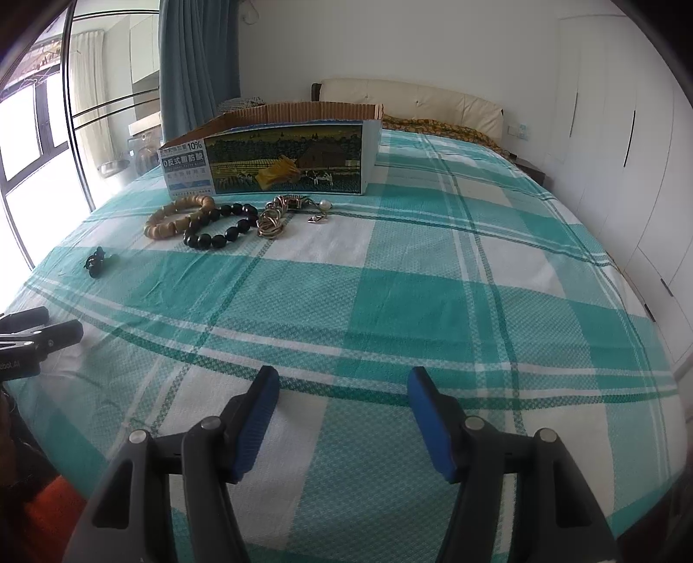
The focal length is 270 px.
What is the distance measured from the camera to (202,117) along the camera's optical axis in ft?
4.484

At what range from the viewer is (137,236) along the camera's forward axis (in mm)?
234

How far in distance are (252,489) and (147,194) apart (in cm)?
46.6

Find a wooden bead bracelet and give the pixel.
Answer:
[177, 215]

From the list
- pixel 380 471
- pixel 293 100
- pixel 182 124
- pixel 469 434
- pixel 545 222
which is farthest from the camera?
pixel 293 100

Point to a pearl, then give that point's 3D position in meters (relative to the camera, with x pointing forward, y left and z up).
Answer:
(325, 205), at (0.243, 0.016, 0.089)

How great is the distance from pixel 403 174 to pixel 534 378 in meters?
0.310

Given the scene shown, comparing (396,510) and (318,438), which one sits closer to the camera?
(396,510)

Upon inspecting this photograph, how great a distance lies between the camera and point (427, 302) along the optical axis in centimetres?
16.0

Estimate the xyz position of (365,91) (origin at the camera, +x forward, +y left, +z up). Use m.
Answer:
(1.735, -0.199, 1.752)

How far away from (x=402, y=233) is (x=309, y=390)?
0.512ft

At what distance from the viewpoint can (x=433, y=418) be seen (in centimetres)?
8.0

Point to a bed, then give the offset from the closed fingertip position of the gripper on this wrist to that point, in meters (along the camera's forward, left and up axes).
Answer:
[437, 125], offset (1.594, -0.773, 1.445)

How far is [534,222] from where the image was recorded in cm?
25.5

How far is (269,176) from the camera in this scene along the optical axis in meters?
0.269

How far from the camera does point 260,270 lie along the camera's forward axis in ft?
0.600

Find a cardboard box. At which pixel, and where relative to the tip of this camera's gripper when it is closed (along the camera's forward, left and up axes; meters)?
(276, 160), offset (0.125, 0.071, 0.187)

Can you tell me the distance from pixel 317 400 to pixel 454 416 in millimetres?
63

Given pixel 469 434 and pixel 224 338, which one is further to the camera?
pixel 224 338

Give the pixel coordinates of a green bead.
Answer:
(95, 260)

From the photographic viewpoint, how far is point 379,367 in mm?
128

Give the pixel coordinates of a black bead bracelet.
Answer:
(221, 225)

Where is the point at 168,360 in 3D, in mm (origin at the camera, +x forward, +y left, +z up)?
(126, 99, -35)
